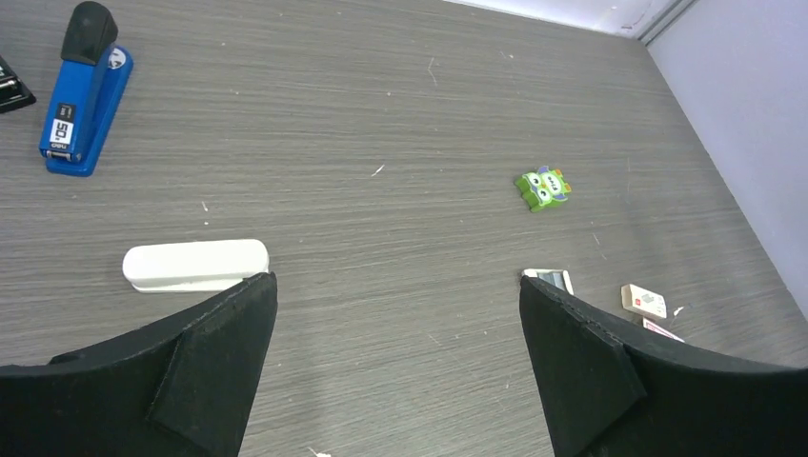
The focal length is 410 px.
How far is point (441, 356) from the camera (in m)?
0.404
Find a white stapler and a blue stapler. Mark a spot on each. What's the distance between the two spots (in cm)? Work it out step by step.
White stapler: pixel (194, 265), depth ≈ 31.4 cm
Blue stapler: pixel (84, 104), depth ≈ 33.7 cm
Offset in the image plane ≈ 16.8 cm
Depth offset = 33.7 − 31.4 = 2.3 cm
Distance = √(offset in the image plane² + depth offset²) = √(16.8² + 2.3²) = 17.0 cm
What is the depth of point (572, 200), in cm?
56.8
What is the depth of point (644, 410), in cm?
7.1
